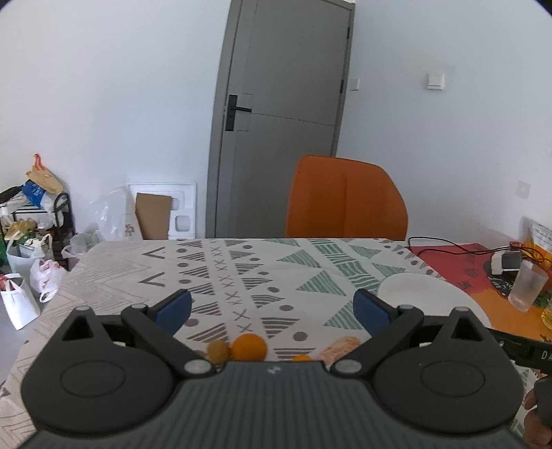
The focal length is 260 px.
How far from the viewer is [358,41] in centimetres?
137.0

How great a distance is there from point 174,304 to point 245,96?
160.6 cm

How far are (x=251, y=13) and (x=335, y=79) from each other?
75.0 cm

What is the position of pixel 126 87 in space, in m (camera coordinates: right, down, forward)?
(-0.915, -0.884, 1.214)

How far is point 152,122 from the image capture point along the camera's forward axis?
136.3 centimetres

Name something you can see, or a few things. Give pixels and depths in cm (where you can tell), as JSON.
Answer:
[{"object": "plate", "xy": [431, 297], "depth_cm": 36.7}, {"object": "small orange fruit", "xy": [301, 358]}, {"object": "brownish fruit", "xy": [218, 351], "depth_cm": 23.8}, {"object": "rack", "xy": [70, 214], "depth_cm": 135.9}, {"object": "plastic cup", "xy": [528, 285]}, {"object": "orange chair", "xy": [345, 200], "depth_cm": 85.8}]

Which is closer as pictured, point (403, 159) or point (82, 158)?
point (403, 159)

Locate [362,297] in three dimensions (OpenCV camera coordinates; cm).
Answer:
(4.7, 3.5, 12.6)

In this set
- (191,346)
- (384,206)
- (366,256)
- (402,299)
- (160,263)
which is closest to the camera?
(191,346)

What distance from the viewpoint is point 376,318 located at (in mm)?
108

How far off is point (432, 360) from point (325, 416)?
0.035m

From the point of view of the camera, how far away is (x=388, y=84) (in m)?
1.182

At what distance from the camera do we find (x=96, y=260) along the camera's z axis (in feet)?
1.220

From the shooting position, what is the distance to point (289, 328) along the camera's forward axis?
30.5 centimetres

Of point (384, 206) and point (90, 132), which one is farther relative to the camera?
point (90, 132)

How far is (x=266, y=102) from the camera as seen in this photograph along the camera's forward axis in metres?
1.506

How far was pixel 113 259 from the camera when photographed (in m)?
0.382

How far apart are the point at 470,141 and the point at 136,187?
182.6 centimetres
